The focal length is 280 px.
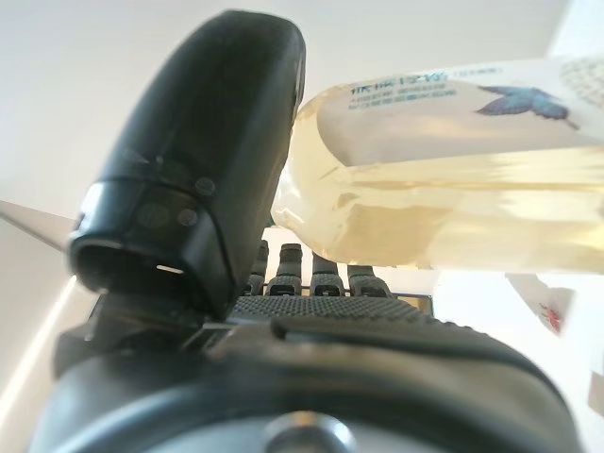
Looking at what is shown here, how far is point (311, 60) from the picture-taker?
0.712 ft

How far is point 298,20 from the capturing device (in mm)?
195

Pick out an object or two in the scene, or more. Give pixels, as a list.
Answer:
- bottle [452, 179]
